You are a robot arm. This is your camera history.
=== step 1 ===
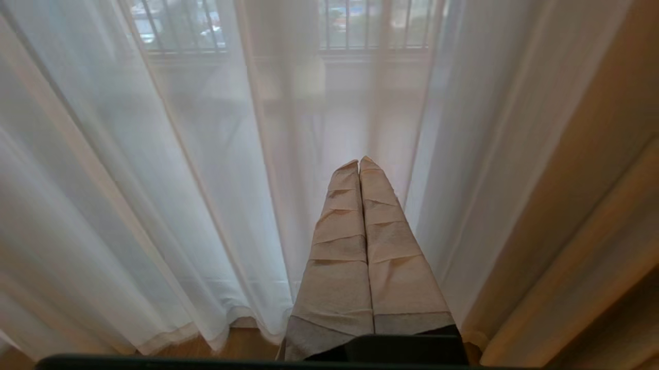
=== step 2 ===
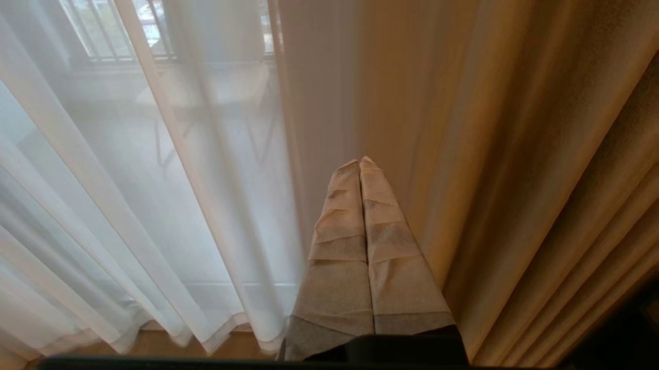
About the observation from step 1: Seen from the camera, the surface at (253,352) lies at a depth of 1.3 meters.
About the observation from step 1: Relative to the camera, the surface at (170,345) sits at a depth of 1.3 meters.
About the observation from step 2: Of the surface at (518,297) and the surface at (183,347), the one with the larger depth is the surface at (183,347).
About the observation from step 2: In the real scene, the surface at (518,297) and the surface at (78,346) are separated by 1.6 meters, point to point.
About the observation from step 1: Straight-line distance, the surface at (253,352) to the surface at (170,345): 0.3 meters.
